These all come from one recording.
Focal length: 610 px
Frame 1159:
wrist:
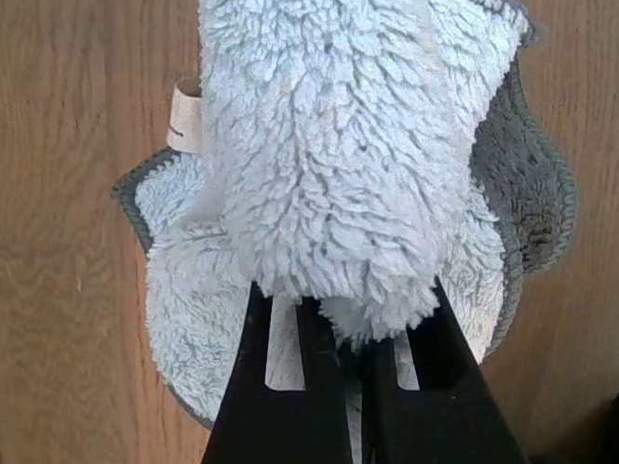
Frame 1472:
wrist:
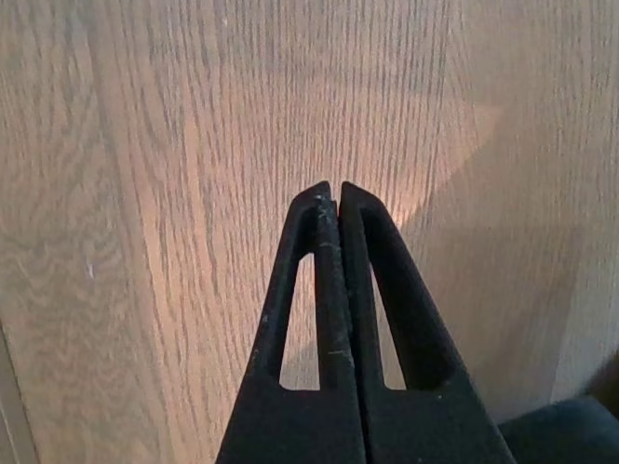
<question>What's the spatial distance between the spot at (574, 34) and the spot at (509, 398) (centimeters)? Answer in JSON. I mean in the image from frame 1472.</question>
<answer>{"answer_cm": 32.7}</answer>
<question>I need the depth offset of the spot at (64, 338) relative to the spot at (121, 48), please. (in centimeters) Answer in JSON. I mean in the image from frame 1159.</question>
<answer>{"answer_cm": 8.9}</answer>
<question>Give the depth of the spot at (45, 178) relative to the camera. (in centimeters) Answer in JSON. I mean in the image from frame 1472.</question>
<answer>{"answer_cm": 45.9}</answer>
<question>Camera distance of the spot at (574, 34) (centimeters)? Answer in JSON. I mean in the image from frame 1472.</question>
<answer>{"answer_cm": 43.5}</answer>
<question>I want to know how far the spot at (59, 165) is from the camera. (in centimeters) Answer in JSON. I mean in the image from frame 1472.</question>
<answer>{"answer_cm": 45.5}</answer>
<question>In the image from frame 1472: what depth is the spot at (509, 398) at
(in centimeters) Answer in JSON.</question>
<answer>{"answer_cm": 57.6}</answer>
